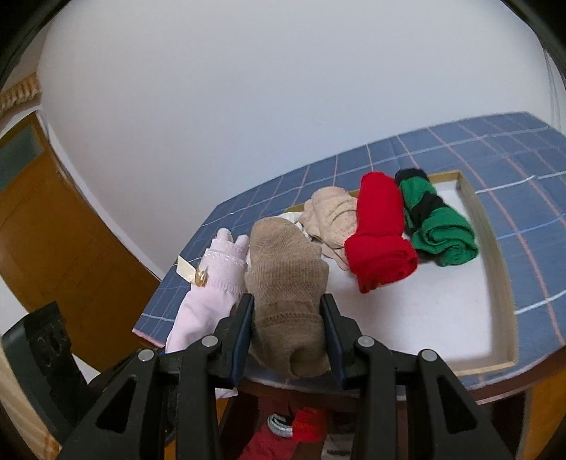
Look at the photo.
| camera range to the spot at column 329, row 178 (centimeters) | 42.7 |
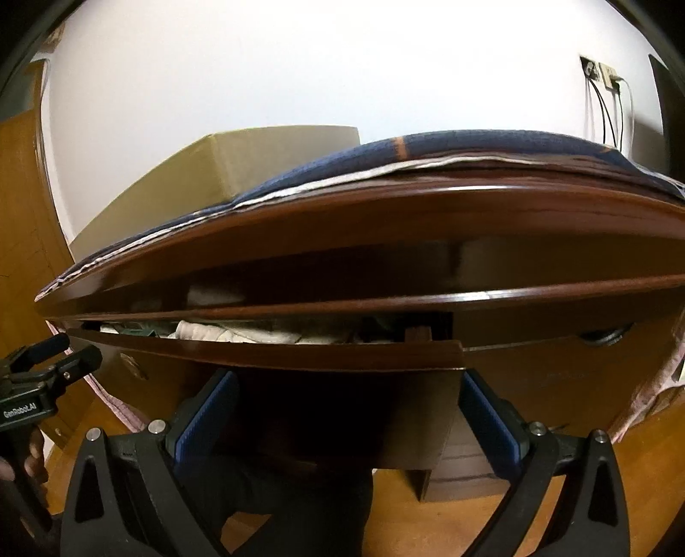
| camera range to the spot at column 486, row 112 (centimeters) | 41.3 |
